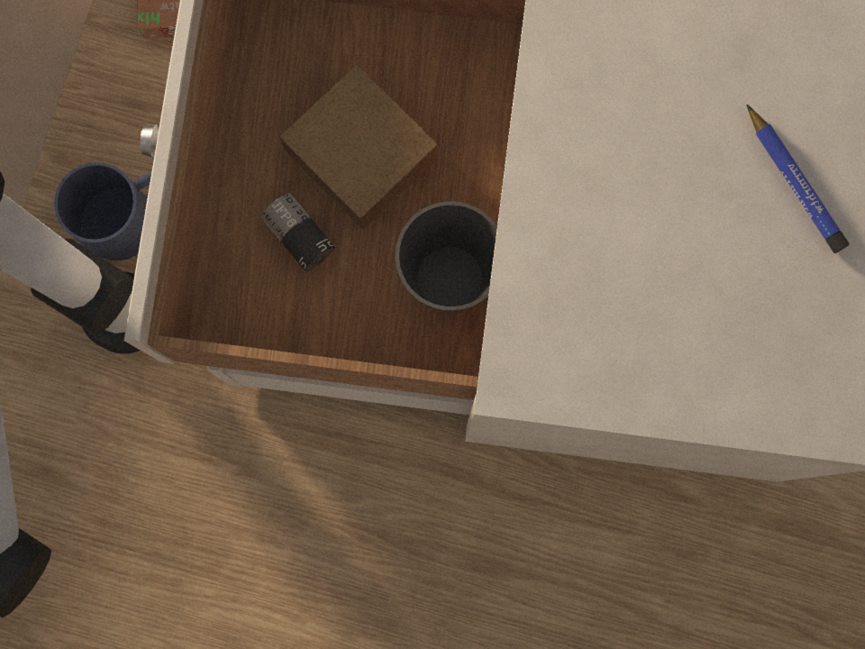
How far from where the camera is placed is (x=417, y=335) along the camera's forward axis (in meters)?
1.15

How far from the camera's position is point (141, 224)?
4.231ft

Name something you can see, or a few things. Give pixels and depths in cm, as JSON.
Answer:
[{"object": "mug", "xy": [103, 209], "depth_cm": 134.0}, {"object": "battery", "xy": [297, 232], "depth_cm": 112.8}]

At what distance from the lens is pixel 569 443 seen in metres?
1.16

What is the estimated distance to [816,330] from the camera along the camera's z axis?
993 millimetres

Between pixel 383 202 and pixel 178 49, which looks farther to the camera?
pixel 383 202

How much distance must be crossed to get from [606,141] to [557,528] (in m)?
0.44

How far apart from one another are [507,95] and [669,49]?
0.19 m

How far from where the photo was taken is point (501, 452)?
4.286ft

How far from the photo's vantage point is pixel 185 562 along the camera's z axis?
1292mm

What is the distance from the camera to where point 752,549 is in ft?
4.24

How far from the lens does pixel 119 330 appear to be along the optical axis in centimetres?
127.7

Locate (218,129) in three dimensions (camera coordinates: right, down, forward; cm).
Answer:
(-18.8, -17.2, 116.7)

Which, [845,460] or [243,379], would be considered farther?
[243,379]

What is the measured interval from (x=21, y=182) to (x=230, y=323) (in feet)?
3.87

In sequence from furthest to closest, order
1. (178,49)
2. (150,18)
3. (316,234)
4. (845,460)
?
1. (150,18)
2. (316,234)
3. (178,49)
4. (845,460)

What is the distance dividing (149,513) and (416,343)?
348 millimetres

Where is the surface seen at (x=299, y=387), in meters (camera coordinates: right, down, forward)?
(-0.124, 0.058, 1.236)
